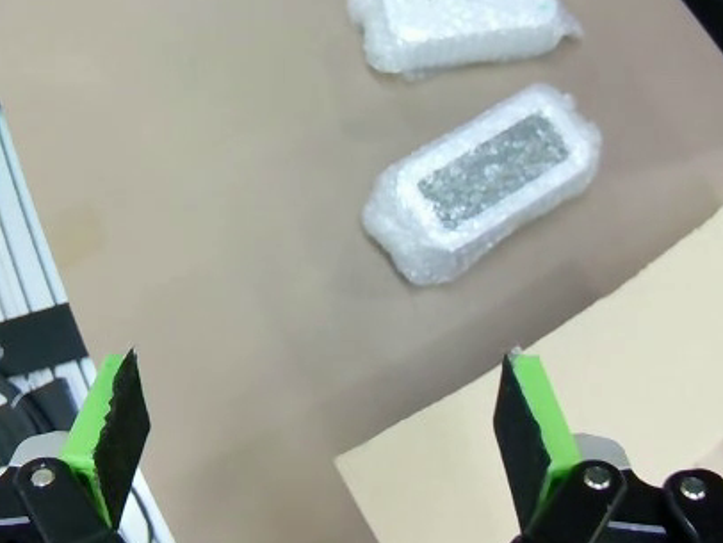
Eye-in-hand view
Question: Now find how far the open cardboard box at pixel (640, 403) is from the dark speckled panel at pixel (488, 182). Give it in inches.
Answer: Approximately 7.0 inches

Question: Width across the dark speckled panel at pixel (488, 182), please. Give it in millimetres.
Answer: Approximately 40 millimetres

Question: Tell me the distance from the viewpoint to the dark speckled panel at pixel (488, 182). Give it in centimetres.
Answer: Approximately 42.1 centimetres

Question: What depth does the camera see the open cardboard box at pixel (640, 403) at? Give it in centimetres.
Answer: Approximately 30.4 centimetres

